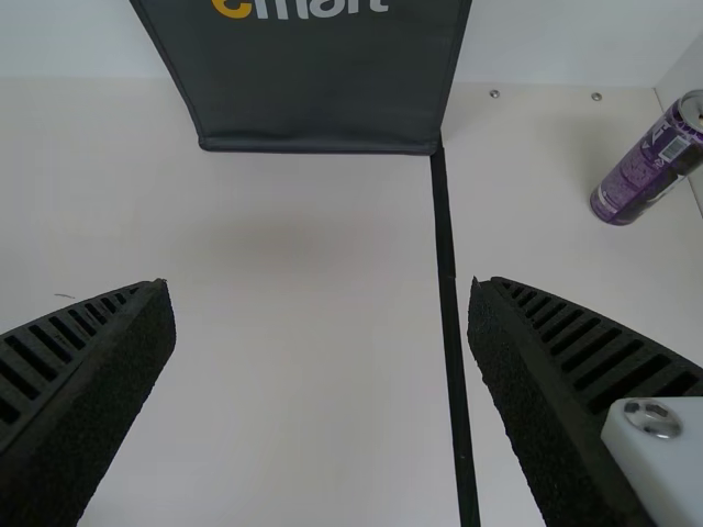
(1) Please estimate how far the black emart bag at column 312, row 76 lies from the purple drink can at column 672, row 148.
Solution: approximately 14 inches
